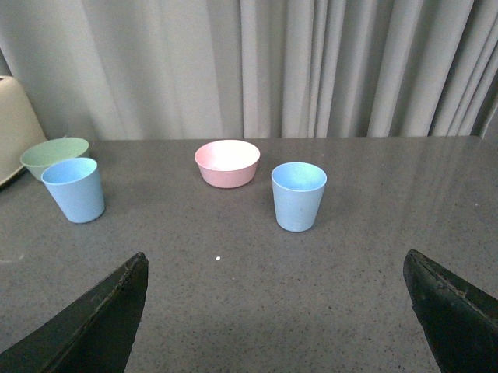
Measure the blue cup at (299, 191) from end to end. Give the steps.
Actual span ≈ 10.5 cm
Edges: (297, 161), (303, 230)
Apparent span = sqrt((303 - 297)^2 + (230 - 161)^2) = 69 px
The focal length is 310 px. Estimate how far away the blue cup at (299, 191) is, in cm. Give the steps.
Depth = focal length * actual span / apparent span = 310 * 10.5 / 69 = 47.2 cm
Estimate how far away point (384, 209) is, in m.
0.506
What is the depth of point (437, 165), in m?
0.627
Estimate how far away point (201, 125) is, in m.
0.731
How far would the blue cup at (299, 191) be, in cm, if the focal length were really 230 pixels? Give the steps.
Depth = focal length * actual span / apparent span = 230 * 10.5 / 69 = 35.0 cm
